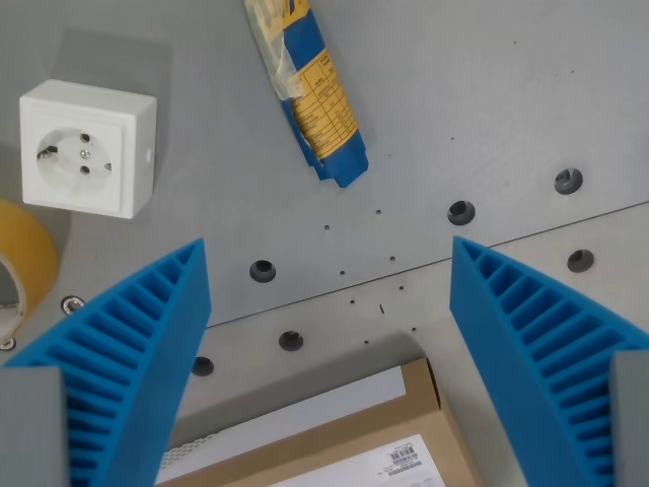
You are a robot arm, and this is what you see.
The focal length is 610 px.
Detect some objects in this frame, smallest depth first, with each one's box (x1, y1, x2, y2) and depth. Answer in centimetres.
1. white power socket: [20, 80, 157, 218]; 35.2 cm
2. yellow tape roll: [0, 199, 59, 344]; 38.5 cm
3. cardboard box: [157, 359, 483, 487]; 40.6 cm

